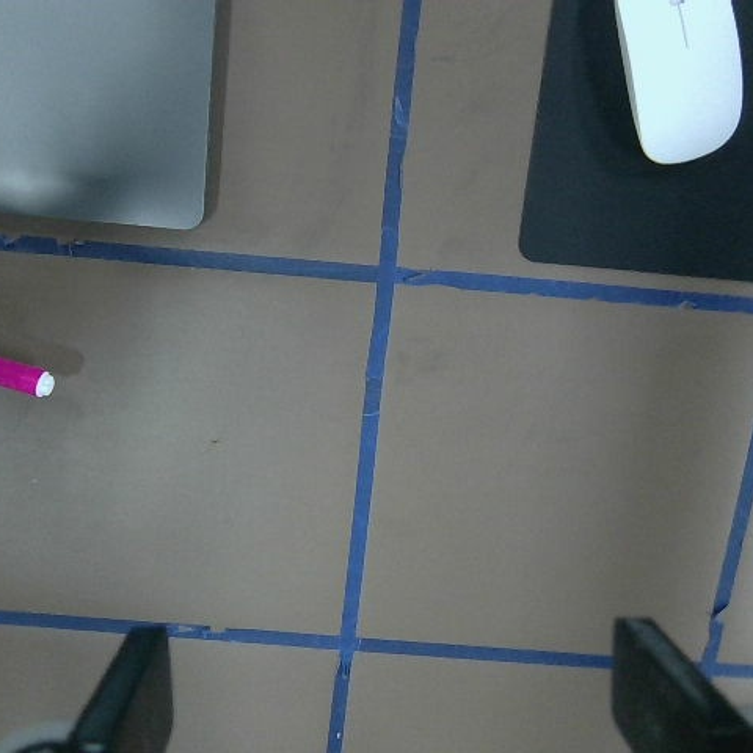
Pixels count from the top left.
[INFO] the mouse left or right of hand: Right.
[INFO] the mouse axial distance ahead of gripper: 241 mm.
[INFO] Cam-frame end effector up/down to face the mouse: Up.
